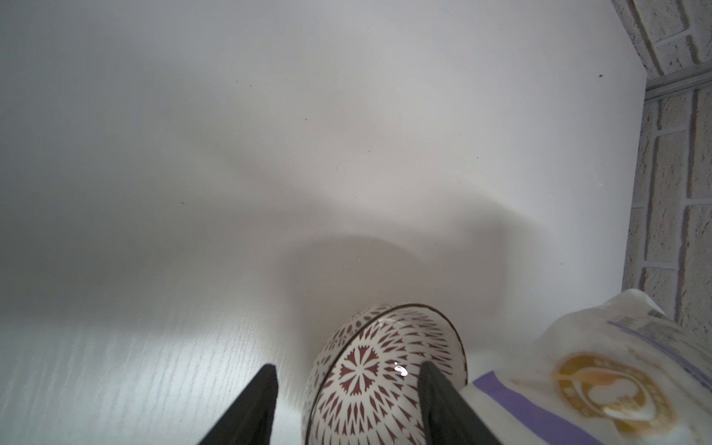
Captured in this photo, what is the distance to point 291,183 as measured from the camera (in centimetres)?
16.0

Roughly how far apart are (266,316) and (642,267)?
0.745 meters

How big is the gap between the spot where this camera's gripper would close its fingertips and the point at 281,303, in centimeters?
7.9

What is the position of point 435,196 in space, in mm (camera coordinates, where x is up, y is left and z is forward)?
(25, -74, 220)

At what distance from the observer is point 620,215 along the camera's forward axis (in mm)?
445

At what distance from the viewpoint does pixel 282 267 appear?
15.9 cm

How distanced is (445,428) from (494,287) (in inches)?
9.13

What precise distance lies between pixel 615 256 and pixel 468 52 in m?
0.455

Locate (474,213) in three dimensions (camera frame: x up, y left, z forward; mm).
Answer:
(12, -121, 246)

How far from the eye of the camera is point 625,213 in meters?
0.458

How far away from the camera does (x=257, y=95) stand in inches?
5.88

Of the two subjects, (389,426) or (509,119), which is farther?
(509,119)

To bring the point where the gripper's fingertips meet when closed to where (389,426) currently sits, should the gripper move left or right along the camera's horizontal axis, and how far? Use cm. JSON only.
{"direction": "right", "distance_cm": 2.5}

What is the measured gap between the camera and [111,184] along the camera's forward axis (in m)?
0.120

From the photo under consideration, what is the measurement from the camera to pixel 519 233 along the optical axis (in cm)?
28.7

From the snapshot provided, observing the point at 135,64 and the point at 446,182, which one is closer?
the point at 135,64

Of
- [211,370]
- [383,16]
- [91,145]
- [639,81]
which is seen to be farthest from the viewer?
[639,81]

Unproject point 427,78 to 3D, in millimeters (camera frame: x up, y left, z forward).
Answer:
(119, -65, 214)

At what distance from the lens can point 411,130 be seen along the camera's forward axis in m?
0.206

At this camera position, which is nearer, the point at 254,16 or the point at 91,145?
the point at 91,145

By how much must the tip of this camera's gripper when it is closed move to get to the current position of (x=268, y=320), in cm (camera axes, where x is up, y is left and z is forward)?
(-0.5, 5.3, 6.2)

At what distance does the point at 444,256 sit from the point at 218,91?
205 mm

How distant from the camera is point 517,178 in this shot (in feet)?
0.929

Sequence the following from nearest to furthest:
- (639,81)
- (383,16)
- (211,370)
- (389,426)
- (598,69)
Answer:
1. (211,370)
2. (389,426)
3. (383,16)
4. (598,69)
5. (639,81)

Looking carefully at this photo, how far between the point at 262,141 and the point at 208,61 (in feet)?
0.153

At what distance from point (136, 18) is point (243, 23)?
0.050 m

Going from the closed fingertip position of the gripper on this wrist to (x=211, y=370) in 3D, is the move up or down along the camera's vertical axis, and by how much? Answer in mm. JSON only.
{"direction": "down", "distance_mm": 27}
